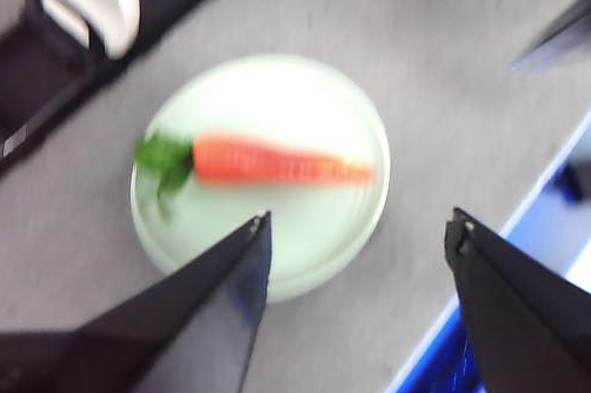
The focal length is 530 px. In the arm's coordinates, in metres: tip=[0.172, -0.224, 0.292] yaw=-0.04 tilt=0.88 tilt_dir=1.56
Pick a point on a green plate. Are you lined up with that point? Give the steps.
Green plate: pixel (293, 100)
Going straight down, the gripper lands at: (378, 360)
Error right in the picture ~ -0.070 m
Error up in the picture ~ 0.211 m
Picture right, in the arm's axes = (cos(yaw), sin(yaw)) = (cos(-0.04), sin(-0.04)) = (0.999, -0.040)
Picture up, in the arm's axes = (-sin(yaw), cos(yaw)) = (0.040, 0.999)
Move = error right * picture right + error up * picture up = -0.070 * (0.999, -0.040) + 0.211 * (0.040, 0.999) = (-0.061, 0.214) m
Target = tip + move = (0.172, -0.224) + (-0.061, 0.214) = (0.111, -0.010) m
Length of the move = sqrt((-0.061)**2 + 0.214**2) = 0.223 m
Lined up (within 0.02 m)? 0.223 >= 0.02, so no
